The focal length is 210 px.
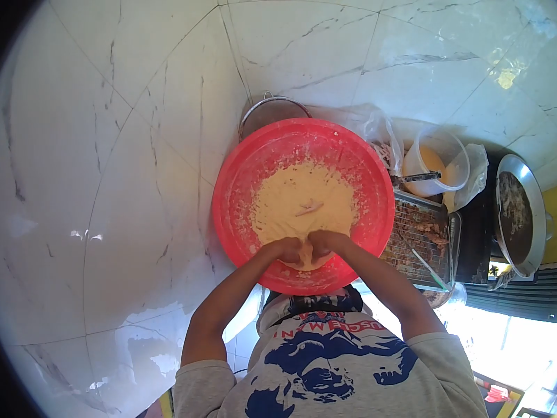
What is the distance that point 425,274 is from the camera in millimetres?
552

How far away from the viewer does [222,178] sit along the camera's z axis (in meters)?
0.521

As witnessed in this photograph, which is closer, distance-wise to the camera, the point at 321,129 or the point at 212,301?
the point at 212,301

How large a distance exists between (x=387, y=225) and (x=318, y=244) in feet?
0.562

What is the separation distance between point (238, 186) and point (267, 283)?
0.279 metres

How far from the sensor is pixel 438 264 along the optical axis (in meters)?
0.555

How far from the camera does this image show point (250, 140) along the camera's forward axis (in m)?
0.535

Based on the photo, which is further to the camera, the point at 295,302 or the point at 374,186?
the point at 374,186

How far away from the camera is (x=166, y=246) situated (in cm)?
35.2

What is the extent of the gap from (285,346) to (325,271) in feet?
0.901

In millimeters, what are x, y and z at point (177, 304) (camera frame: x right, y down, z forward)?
(-221, 203, 390)

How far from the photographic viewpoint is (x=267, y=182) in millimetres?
669

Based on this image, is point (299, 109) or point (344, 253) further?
point (299, 109)

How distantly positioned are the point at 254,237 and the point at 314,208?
7.72 inches

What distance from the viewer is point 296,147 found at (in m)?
0.626

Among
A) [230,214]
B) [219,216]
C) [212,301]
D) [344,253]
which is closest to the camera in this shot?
[212,301]

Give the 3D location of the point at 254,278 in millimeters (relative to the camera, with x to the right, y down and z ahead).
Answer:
(-51, 140, 419)

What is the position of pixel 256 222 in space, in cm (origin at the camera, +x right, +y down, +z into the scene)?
(-6.8, 4.1, 64.5)

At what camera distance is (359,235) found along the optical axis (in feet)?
1.864

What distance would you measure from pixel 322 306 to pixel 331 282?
0.195ft

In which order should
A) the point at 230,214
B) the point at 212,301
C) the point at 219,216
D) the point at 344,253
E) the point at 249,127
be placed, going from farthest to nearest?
1. the point at 249,127
2. the point at 230,214
3. the point at 219,216
4. the point at 344,253
5. the point at 212,301

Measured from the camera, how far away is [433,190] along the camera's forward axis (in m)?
0.530

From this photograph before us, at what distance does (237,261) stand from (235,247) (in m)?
0.034
